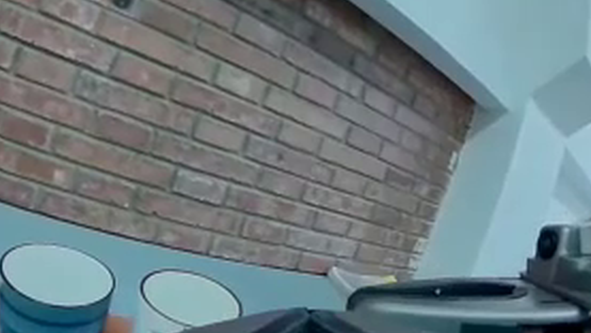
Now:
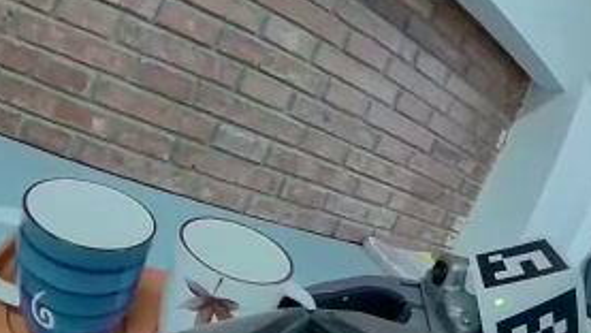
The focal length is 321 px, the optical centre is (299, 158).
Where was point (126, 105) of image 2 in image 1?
[86, 157]
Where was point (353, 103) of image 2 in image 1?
[305, 141]
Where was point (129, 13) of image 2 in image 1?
[85, 68]
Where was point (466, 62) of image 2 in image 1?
[412, 93]
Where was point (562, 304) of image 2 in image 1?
moved
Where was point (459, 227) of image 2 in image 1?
[421, 248]
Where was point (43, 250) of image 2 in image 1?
[20, 310]
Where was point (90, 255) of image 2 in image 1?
[61, 312]
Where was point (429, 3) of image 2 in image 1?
[372, 40]
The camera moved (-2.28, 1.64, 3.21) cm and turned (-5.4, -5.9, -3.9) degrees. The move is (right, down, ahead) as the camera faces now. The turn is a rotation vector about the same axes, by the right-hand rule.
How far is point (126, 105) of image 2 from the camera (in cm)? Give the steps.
Same point in image 1: (86, 157)
Lens distortion: too large to triangulate
Depth ≈ 53.6 cm
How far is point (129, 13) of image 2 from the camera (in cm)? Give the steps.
Same point in image 1: (85, 68)
Lens distortion: too large to triangulate
Depth ≈ 49.4 cm
